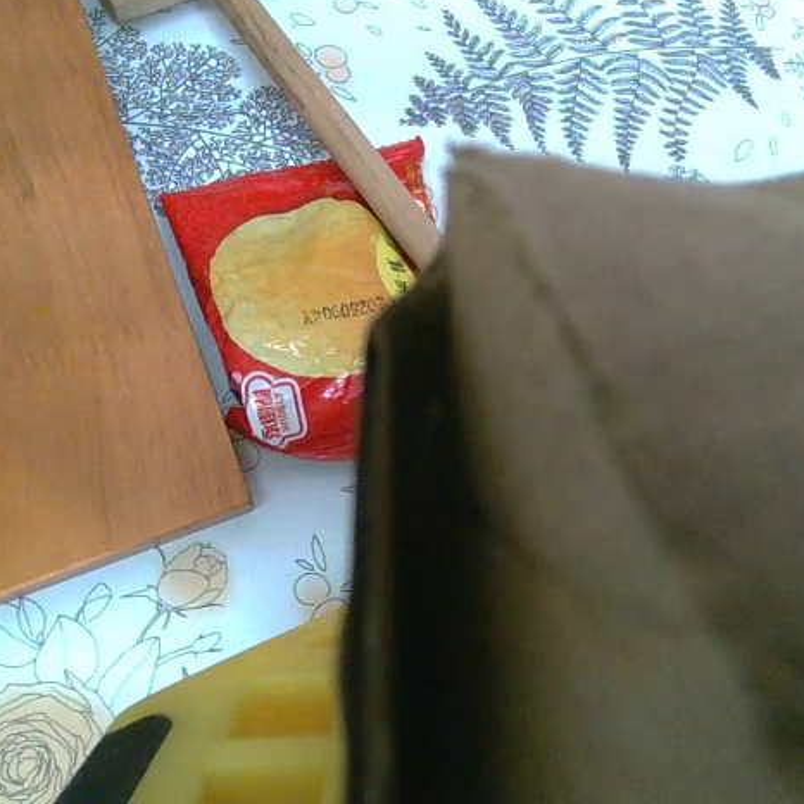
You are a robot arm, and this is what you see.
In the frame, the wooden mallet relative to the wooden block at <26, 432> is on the right.
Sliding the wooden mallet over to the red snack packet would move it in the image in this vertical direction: down.
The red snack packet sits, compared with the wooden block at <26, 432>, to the right in the photo.
